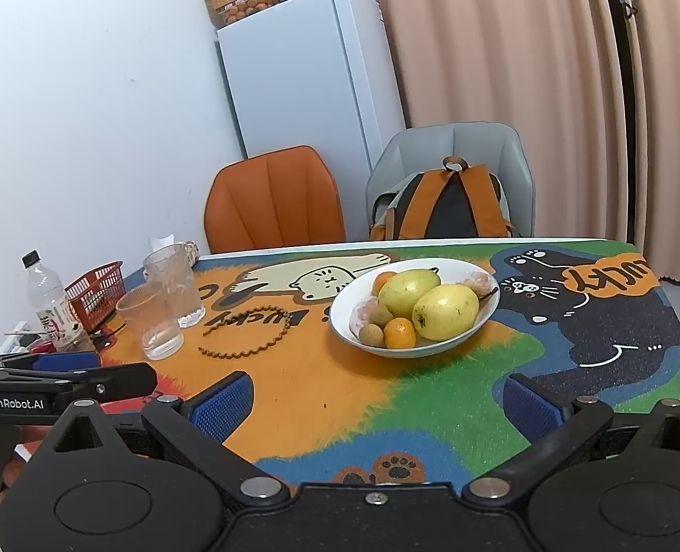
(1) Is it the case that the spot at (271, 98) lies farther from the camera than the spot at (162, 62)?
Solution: yes
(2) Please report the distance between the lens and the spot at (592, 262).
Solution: 0.494 m
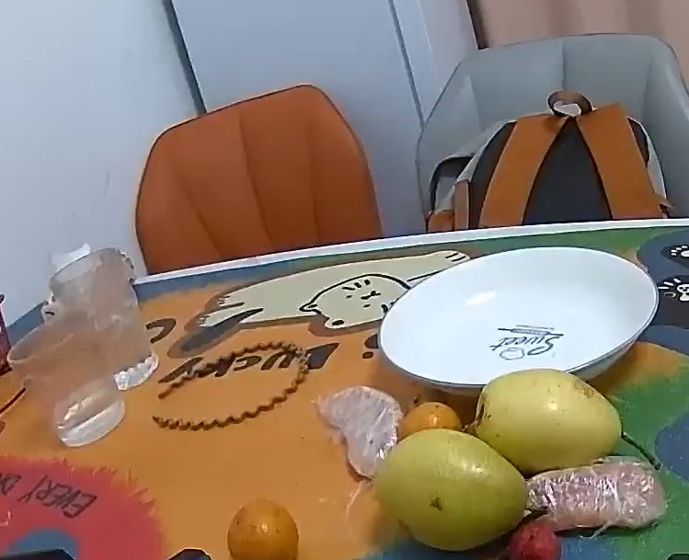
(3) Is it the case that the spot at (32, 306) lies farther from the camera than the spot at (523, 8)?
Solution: no
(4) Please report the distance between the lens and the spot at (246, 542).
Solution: 0.356 m
